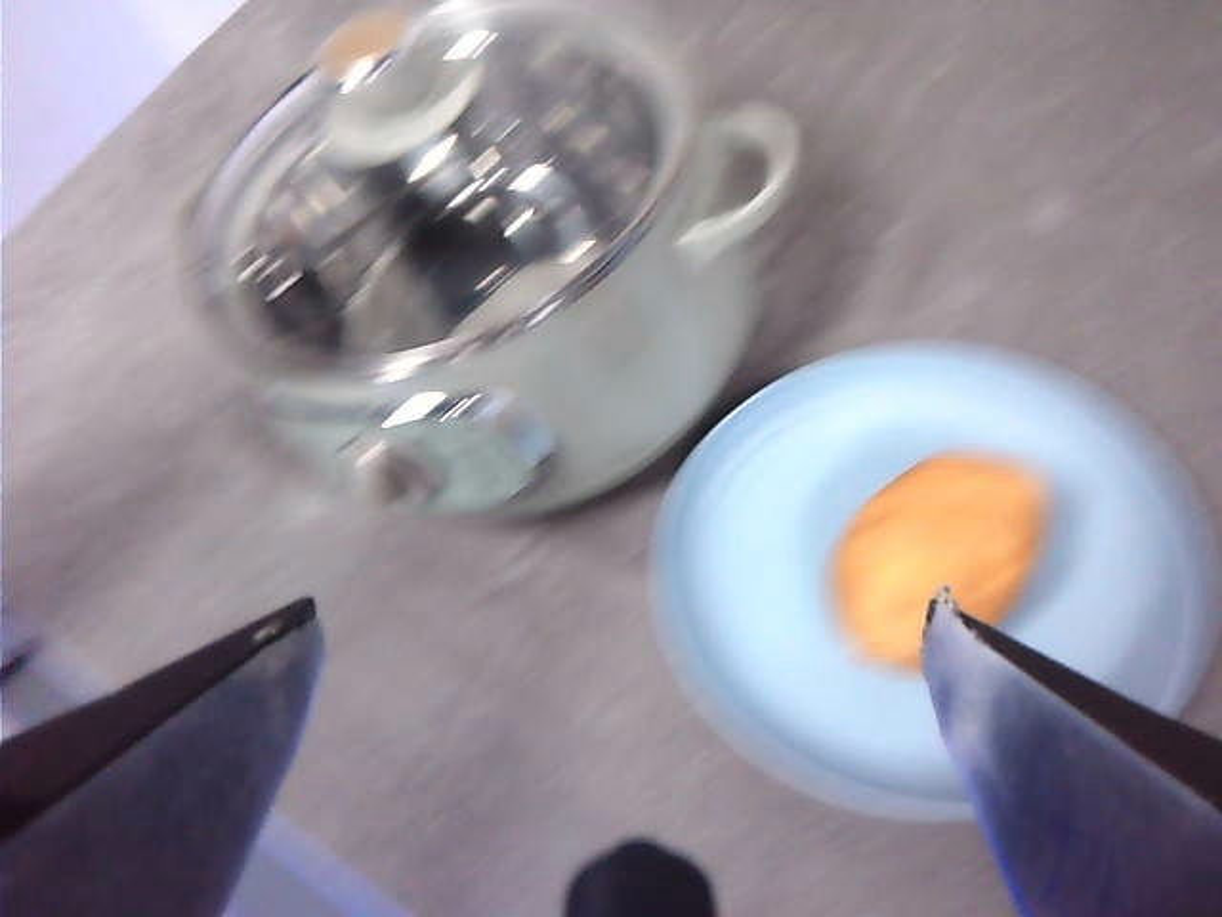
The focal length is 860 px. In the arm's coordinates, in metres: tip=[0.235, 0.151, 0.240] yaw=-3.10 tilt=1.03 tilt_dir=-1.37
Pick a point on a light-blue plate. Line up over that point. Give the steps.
Light-blue plate: pixel (1117, 602)
Where the gripper would land: (773, 897)
Gap right in the picture ≈ 0.140 m
Gap up in the picture ≈ 0.094 m
Picture right, in the arm's axes = (cos(yaw), sin(yaw)) = (cos(-3.10), sin(-3.10)) = (-0.999, -0.042)
Picture up, in the arm's axes = (-sin(yaw), cos(yaw)) = (0.042, -0.999)
Move = gap right × picture right + gap up × picture up = 0.140 × (-0.999, -0.042) + 0.094 × (0.042, -0.999) = (-0.136, -0.100) m
New position = tip + move = (0.235, 0.151) + (-0.136, -0.100) = (0.099, 0.051) m
Distance to move = √((-0.136)² + (-0.100)²) = 0.169 m
Lined up before the move (within 0.02 m)? 0.169 ≥ 0.02, so no
